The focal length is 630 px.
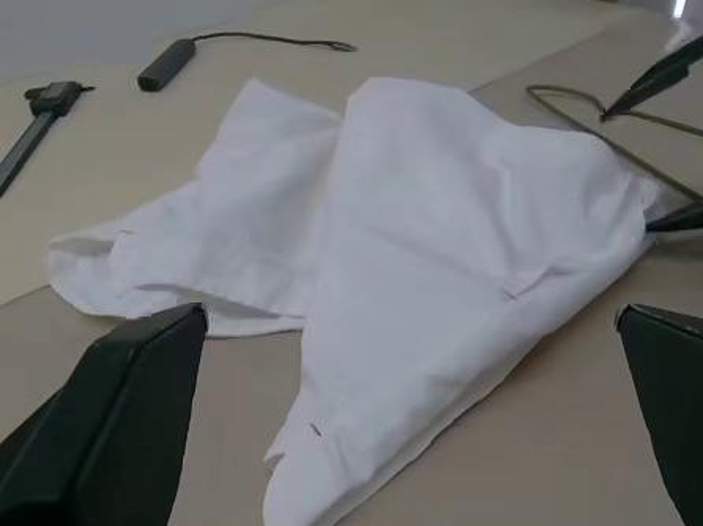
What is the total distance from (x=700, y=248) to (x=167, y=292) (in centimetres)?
31.9

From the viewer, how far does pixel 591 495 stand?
0.244m

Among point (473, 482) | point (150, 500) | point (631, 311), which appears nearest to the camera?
point (150, 500)

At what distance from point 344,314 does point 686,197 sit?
0.270 meters

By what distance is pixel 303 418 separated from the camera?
0.899ft

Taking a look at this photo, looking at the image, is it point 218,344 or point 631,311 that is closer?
point 631,311

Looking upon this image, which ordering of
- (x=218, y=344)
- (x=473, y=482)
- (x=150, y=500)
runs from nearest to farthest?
(x=150, y=500) → (x=473, y=482) → (x=218, y=344)

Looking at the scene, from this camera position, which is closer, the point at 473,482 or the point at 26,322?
the point at 473,482

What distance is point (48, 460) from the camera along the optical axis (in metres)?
0.061

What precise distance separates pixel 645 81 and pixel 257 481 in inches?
12.78

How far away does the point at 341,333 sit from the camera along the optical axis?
0.311m

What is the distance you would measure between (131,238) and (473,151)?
0.729 ft

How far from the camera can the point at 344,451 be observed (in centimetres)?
25.8

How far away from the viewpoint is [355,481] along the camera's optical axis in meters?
0.249

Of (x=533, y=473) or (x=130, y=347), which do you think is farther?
(x=533, y=473)

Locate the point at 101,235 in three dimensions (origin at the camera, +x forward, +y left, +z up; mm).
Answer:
(402, 160, 18)

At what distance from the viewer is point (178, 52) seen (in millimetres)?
684

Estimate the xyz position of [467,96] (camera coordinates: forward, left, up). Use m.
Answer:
(0.426, -0.078, 0.112)

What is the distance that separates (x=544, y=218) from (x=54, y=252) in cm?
30.2

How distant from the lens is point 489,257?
344 millimetres

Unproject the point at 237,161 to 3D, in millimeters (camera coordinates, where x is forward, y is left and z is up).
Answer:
(406, 74, 65)

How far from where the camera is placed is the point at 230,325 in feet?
1.113

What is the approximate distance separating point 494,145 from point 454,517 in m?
0.247
